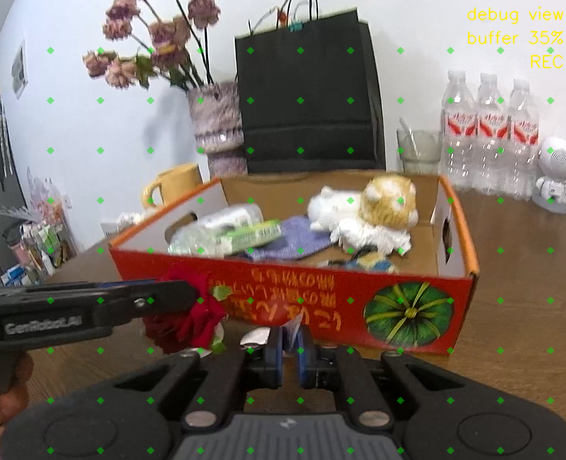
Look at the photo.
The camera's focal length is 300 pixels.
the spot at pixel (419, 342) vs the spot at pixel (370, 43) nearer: spot at pixel (419, 342)
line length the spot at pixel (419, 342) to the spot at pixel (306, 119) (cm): 41.5
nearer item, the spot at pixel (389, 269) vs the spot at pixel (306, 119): spot at pixel (389, 269)
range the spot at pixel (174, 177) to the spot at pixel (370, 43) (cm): 44.8
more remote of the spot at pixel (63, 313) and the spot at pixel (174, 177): spot at pixel (174, 177)
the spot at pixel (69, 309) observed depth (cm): 8.8
